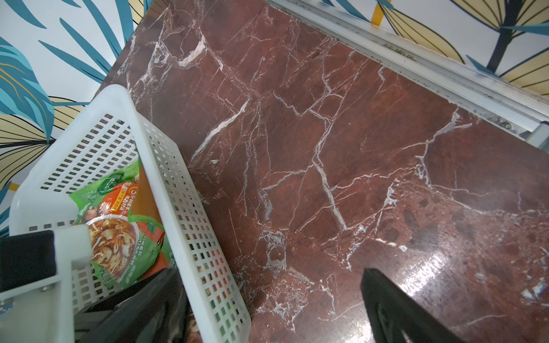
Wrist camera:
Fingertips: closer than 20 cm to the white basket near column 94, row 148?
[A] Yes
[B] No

[B]

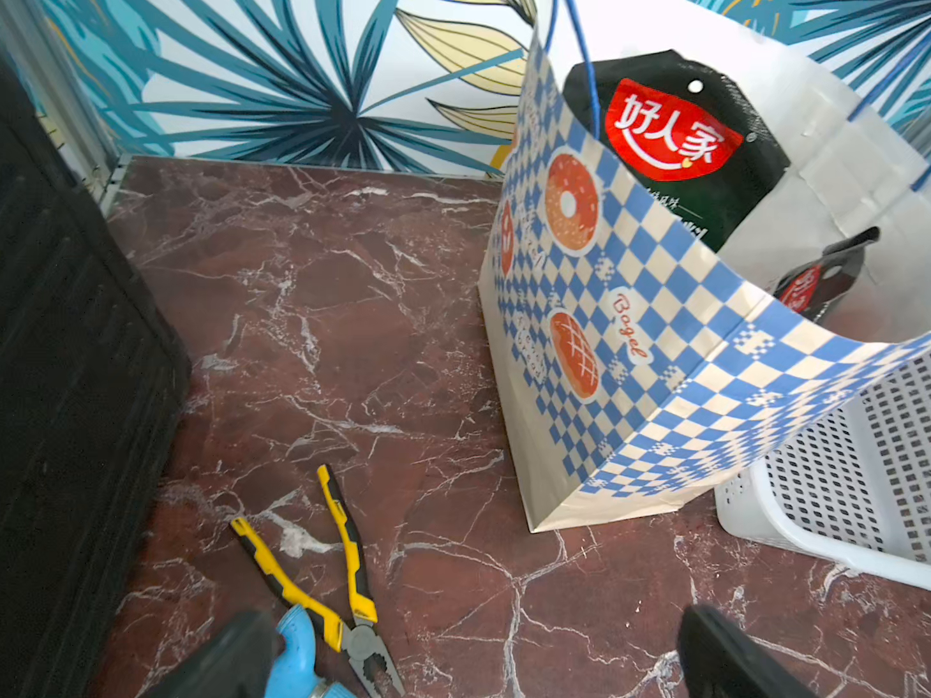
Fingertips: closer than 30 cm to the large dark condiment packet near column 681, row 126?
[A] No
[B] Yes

[A]

